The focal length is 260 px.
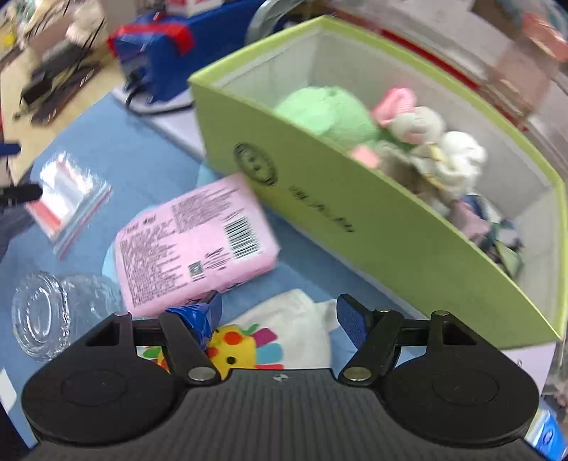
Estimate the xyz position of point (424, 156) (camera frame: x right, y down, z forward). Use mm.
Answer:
(106, -56, 171)

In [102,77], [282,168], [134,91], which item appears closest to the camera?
[282,168]

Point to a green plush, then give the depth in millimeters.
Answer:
[326, 110], 154 millimeters

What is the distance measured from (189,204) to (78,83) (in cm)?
36.9

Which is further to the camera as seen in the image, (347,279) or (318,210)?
(347,279)

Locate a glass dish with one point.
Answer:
(46, 319)

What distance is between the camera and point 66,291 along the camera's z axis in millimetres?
172

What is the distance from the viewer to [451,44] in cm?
18.3

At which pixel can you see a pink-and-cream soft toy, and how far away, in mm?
[419, 120], 167 mm

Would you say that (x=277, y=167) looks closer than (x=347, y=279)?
Yes

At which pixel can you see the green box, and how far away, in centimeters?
(355, 212), 12.9 centimeters

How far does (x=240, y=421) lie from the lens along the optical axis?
41mm

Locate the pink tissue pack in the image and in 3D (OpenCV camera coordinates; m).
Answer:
(198, 241), at (-0.052, 0.006, 0.163)

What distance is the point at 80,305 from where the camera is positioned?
0.553 ft

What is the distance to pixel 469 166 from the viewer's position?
0.163 metres

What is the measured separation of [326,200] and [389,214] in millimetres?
36

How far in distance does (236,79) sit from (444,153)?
0.156 metres

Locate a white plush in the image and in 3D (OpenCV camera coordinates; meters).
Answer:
(461,156), at (0.139, -0.059, 0.164)

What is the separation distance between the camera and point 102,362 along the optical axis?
5.0 cm

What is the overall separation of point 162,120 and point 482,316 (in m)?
0.308

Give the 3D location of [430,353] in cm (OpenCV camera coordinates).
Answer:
(4.0, 3.3, 5.7)

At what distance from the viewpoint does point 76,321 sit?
0.529 ft

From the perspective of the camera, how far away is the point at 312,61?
0.679ft
